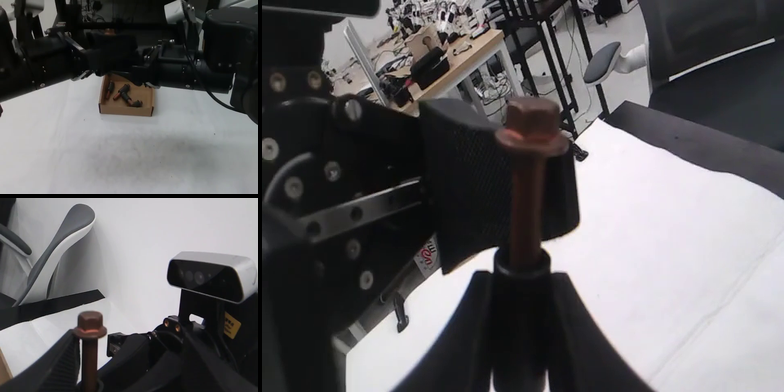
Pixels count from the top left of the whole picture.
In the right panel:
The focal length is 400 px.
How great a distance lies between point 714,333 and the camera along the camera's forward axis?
1.154 feet

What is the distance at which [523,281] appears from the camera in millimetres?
99

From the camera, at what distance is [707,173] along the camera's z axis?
19.43 inches

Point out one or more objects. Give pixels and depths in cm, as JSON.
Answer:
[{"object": "copper bolt", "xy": [524, 188], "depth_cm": 9.2}, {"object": "black sleeve", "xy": [523, 273], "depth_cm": 9.9}]

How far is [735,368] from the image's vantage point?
0.32 m

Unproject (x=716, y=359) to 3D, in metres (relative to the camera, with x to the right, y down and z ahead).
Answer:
(0.154, 0.150, 0.335)

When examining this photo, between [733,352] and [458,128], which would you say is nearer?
[458,128]

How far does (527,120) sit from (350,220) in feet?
0.29

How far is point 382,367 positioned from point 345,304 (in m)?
0.44

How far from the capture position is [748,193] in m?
0.44

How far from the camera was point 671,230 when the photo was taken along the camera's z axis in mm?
457

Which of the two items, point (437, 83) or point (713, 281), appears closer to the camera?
point (713, 281)

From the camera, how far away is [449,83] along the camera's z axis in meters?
1.26

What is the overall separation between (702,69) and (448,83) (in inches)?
28.45

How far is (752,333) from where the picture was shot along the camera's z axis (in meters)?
0.34

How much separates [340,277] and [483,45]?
124.6 cm

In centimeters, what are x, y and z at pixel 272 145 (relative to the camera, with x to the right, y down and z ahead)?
(-8.1, -1.0, 12.9)

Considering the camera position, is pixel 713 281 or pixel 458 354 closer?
pixel 458 354
